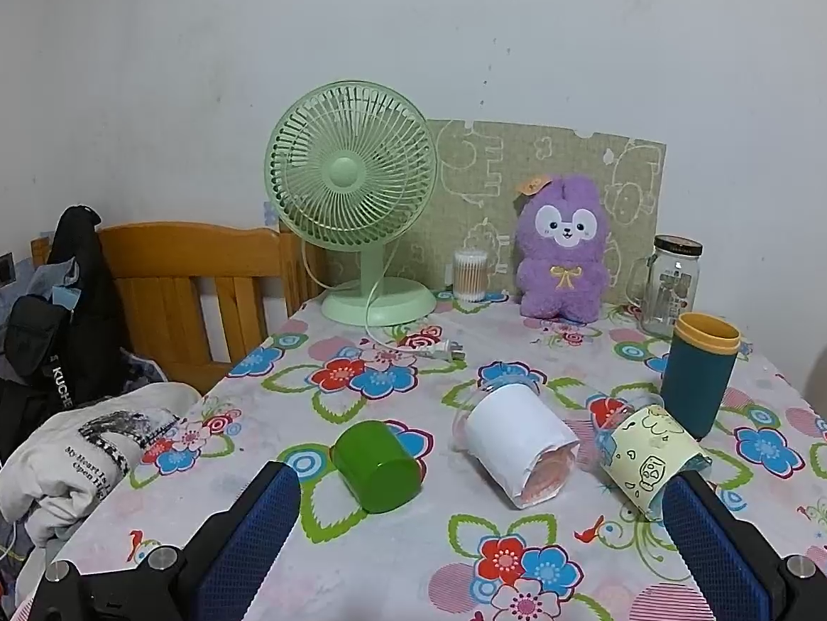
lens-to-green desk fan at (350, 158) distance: 460 millimetres
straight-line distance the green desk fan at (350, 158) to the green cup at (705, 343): 423 millimetres
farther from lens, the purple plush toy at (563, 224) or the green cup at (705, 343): the purple plush toy
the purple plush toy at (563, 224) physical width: 126 millimetres
